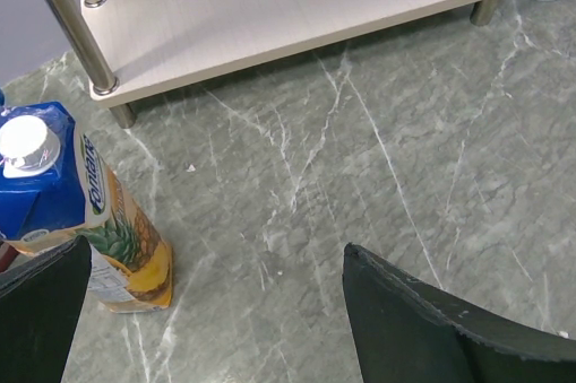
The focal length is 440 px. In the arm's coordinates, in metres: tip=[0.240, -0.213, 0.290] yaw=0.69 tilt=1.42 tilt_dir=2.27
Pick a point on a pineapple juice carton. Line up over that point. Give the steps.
Pineapple juice carton: at (32, 182)
Spot straight below the gripper: (264, 382)
Gap right in the image ~ -0.112 m
Gap up in the image ~ 0.070 m
Image right, in the arm's axes = (cos(yaw), sin(yaw)) = (cos(0.69), sin(0.69)) = (0.771, 0.637)
Image up, in the arm's axes = (-sin(yaw), cos(yaw)) = (-0.637, 0.771)
Move = gap right * image right + gap up * image up = -0.112 * (0.771, 0.637) + 0.070 * (-0.637, 0.771) = (-0.131, -0.017) m
Goal = tip + move = (0.240, -0.213) + (-0.131, -0.017) = (0.109, -0.230) m
Distance to move = sqrt((-0.131)**2 + (-0.017)**2) = 0.132 m
Already lined up (within 0.02 m)? 0.132 >= 0.02, so no
